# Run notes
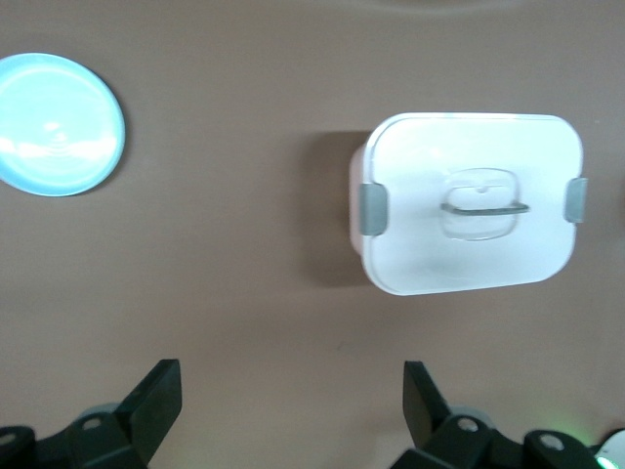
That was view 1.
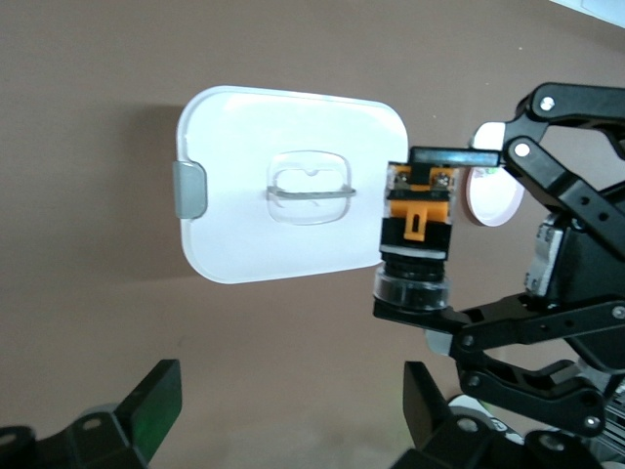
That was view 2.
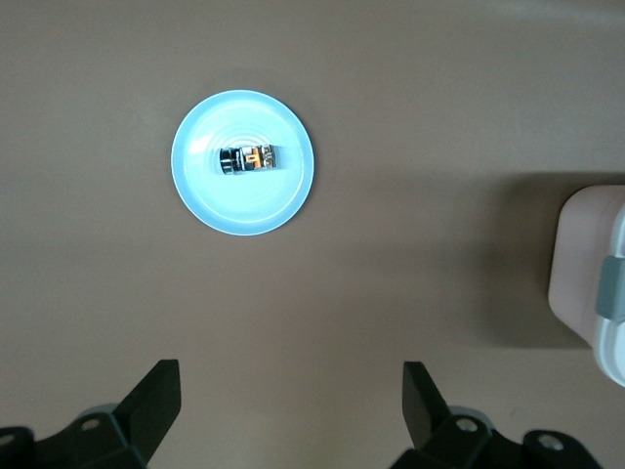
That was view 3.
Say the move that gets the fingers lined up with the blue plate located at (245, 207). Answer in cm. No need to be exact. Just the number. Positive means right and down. -9, -7
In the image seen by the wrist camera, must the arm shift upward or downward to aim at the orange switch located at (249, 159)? up
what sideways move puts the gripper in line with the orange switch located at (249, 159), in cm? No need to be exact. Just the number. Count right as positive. -7
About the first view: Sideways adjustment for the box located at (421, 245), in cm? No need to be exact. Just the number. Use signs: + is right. +15
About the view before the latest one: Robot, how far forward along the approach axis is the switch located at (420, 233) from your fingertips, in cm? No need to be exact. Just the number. 4
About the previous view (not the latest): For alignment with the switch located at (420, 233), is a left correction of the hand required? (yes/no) no
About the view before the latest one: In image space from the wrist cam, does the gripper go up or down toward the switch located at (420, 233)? up
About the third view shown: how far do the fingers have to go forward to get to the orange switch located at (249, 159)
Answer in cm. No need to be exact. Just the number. 32
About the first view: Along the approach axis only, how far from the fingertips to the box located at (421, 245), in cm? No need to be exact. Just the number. 34
